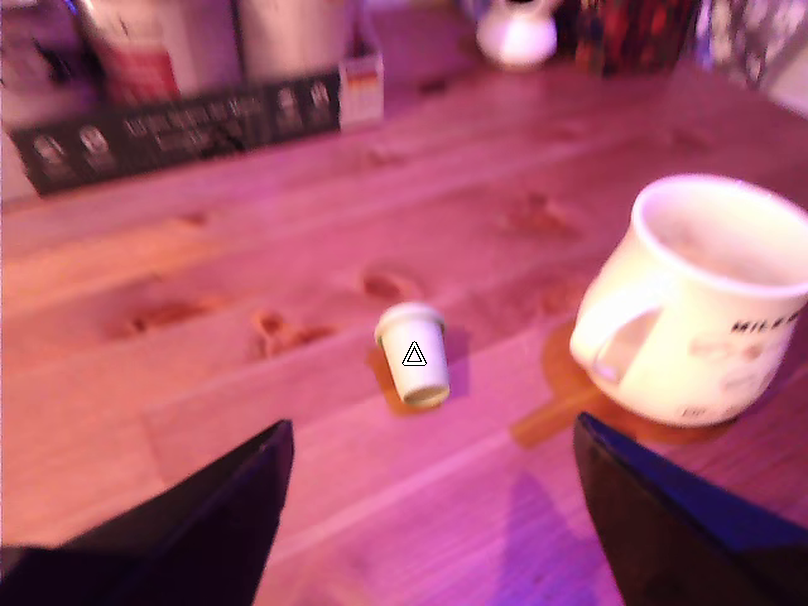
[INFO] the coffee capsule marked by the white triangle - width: 2.8 centimeters.
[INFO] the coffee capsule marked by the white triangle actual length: 5.0 centimeters.
